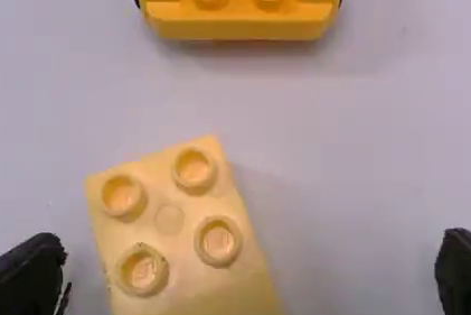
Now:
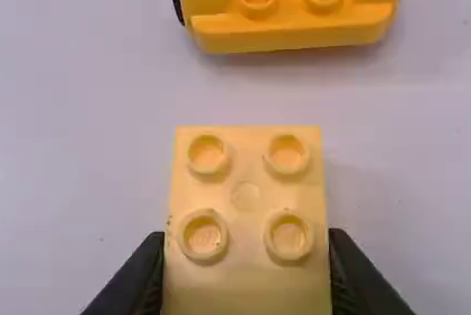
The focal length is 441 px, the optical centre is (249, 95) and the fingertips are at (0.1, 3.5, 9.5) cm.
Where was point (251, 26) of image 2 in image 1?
[201, 15]
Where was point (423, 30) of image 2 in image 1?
[364, 32]
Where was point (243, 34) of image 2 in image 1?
[193, 22]
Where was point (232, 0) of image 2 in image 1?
out of view
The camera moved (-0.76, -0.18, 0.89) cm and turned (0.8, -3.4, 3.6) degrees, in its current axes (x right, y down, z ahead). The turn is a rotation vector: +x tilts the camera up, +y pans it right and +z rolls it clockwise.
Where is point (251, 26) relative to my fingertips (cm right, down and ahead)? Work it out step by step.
Same point in image 1: (201, 15)
Lens distortion: small
Without the rotation = (201, 15) rotated by (-0.8, 3.4, -3.6) degrees = (223, 24)
Disparity in x = 223 - 251 = -28 px
Pixels from centre = 223 - 249 = -26 px
Depth = (focal length * move right - pixels from centre * move ahead) / disparity = (441 * (-0.76) - (-26) * 0.89) / (-28) = (-335.16 - (-23.14)) / (-28) = -312.02 / (-28) = 11.1 cm
Right of the camera = (x - centre x) * depth / focal length = (251 - 249) * 11.1 / 441 = 0.1 cm
Down from the camera = (y - centre y) * depth / focal length = (26 - 95) * 11.1 / 441 = -1.7 cm
From the fingertips = (right, down, depth) - fingertips = (0.1, -1.7, 11.1) - (0.1, 3.5, 9.5) = (0.0, -5.2, 1.6) cm
Between the fingers? no
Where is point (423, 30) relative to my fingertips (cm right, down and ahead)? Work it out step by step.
Same point in image 1: (364, 32)
Lens distortion: small
Without the rotation = (364, 32) rotated by (-0.8, 3.4, -3.6) degrees = (388, 29)
Disparity in x = 388 - 423 = -35 px
Pixels from centre = 388 - 249 = 139 px
Depth = (focal length * move right - pixels from centre * move ahead) / disparity = (441 * (-0.76) - 139 * 0.89) / (-35) = (-335.16 - 123.71) / (-35) = -458.87 / (-35) = 13.1 cm
Right of the camera = (x - centre x) * depth / focal length = (423 - 249) * 13.1 / 441 = 5.2 cm
Down from the camera = (y - centre y) * depth / focal length = (30 - 95) * 13.1 / 441 = -1.9 cm
From the fingertips = (right, down, depth) - fingertips = (5.2, -1.9, 13.1) - (0.1, 3.5, 9.5) = (5.1, -5.4, 3.6) cm
Between the fingers? no
